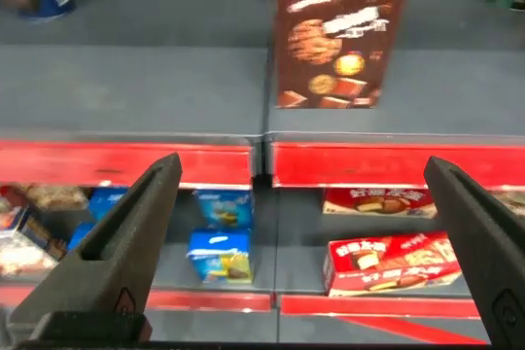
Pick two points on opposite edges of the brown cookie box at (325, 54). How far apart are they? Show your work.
Physical size ≈ 9.2 cm
Edge pixels: (276, 54), (388, 54)
Apparent size = 388 - 276 = 112 px
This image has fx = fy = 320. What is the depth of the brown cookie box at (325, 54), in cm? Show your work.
Distance from the camera = focal length * physical size / apparent size = 320 * 9.2 / 112 = 26.3 cm
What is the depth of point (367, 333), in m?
0.912
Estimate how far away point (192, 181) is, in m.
0.288
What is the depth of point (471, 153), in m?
0.282
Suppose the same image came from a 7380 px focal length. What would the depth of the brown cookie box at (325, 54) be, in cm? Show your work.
Distance from the camera = focal length * physical size / apparent size = 7380 * 9.2 / 112 = 606.2 cm
